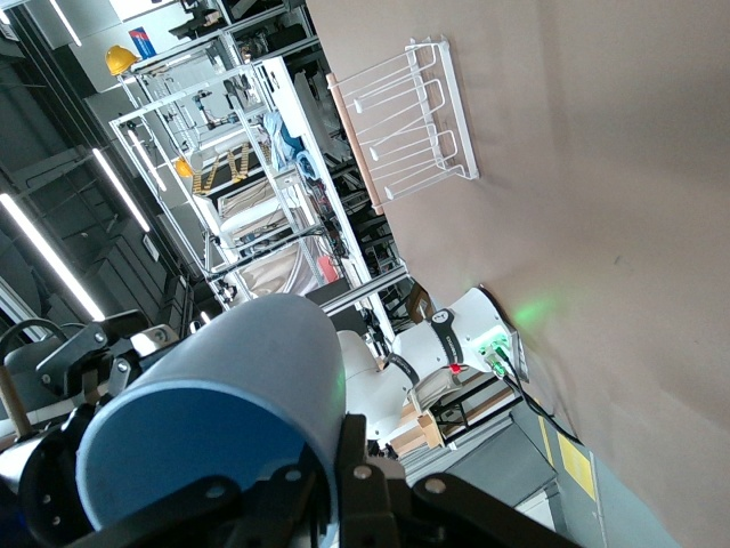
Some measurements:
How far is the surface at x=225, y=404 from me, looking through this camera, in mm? 178 mm.
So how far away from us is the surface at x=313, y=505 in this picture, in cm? 11.5 cm.
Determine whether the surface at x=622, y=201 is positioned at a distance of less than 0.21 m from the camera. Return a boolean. False
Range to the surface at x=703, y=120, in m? 0.364 m.
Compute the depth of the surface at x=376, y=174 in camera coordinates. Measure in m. 1.091 m.
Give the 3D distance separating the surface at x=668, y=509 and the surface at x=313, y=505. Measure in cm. 81.7 cm.
